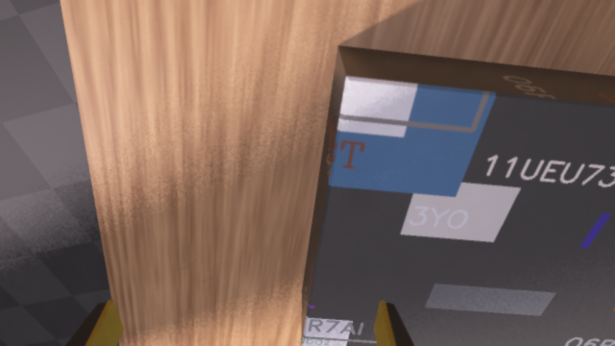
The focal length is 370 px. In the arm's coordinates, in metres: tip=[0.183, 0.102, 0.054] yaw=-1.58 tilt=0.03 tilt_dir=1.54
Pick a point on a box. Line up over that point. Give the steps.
Box: pixel (463, 204)
Where the gripper would land: (269, 187)
Offset right in the picture ≈ 0.065 m
Offset up in the picture ≈ 0.020 m, ignoring height (the point only appears below the landing spot because of the viewpoint)
Picture right, in the arm's axes = (cos(yaw), sin(yaw)) = (cos(-1.58), sin(-1.58)) = (-0.009, -1.000)
Picture up, in the arm's axes = (-sin(yaw), cos(yaw)) = (1.000, -0.009)
Move = offset right × picture right + offset up × picture up = 0.065 × (-0.009, -1.000) + 0.020 × (1.000, -0.009) = (0.019, -0.065) m
Target = tip + move = (0.183, 0.102) + (0.019, -0.065) = (0.202, 0.037) m
Distance to move = √(0.019² + (-0.065)²) = 0.068 m
Lined up to begin with (within 0.02 m)? 0.068 ≥ 0.02, so no
